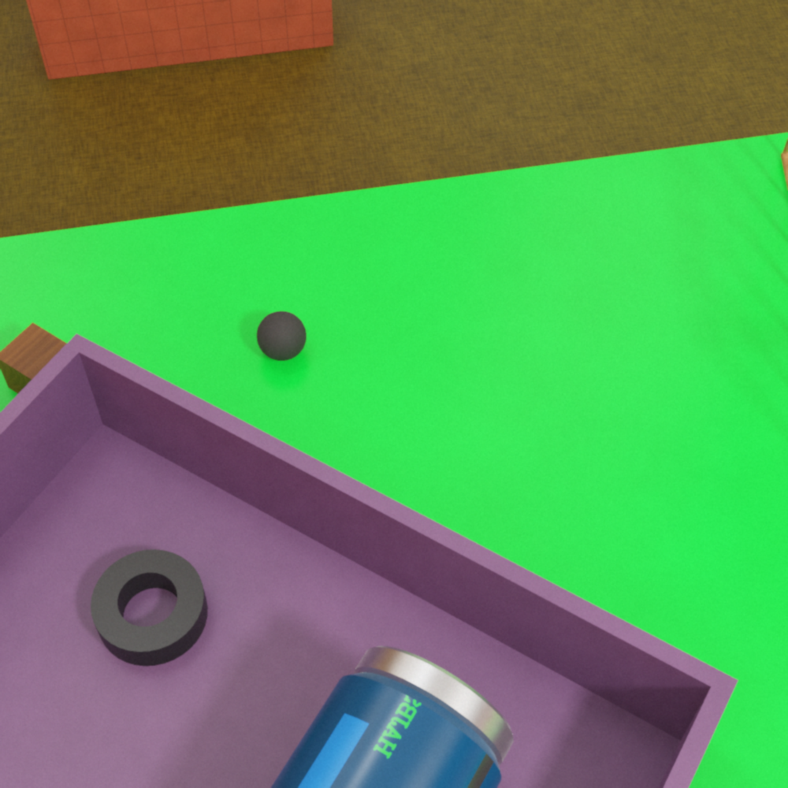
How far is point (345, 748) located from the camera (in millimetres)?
525

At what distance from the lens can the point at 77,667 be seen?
2.145 ft

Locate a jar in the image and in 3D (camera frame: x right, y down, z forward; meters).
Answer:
[400,730], at (0.003, 0.145, 0.525)

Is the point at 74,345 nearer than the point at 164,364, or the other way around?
the point at 74,345

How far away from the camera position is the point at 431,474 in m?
0.73

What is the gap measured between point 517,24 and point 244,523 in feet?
5.93

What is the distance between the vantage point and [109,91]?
2189mm

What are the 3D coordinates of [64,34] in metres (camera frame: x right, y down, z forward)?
(-0.575, -0.627, 2.130)

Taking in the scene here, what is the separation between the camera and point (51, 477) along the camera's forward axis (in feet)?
2.36

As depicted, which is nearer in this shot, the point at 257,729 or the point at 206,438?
the point at 257,729

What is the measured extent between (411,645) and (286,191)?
147.6 cm

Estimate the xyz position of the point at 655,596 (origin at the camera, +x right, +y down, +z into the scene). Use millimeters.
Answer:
(146, 113, 684)

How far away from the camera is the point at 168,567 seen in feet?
2.19

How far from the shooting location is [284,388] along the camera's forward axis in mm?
766

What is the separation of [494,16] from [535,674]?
1.88m

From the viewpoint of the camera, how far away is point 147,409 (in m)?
0.69

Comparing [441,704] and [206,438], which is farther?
[206,438]

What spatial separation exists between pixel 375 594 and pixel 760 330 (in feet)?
1.03
